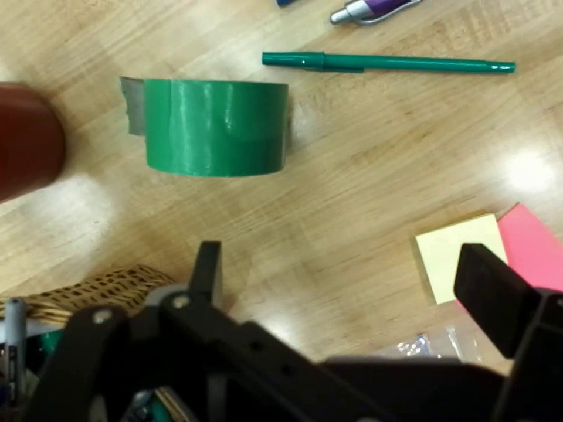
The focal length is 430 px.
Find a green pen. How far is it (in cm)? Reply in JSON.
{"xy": [389, 61], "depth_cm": 26.6}
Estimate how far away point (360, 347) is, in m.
0.33
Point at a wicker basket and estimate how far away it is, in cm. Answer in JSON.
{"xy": [103, 290], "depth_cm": 26.7}
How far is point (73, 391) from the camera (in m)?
0.08
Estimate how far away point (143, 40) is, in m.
0.29
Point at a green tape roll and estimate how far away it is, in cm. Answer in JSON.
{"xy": [216, 128], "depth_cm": 21.3}
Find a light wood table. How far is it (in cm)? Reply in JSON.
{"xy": [343, 206], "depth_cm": 30.3}
